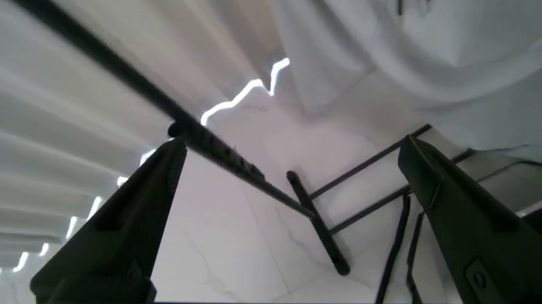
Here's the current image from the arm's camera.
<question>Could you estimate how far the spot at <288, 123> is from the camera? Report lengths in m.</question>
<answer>About 1.208 meters</answer>
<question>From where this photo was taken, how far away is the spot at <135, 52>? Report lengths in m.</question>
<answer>About 0.992 meters</answer>
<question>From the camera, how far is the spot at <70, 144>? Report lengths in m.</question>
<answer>About 1.128 meters</answer>
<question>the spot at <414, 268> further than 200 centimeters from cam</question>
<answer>No</answer>
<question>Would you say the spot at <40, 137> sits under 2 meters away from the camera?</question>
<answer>Yes</answer>
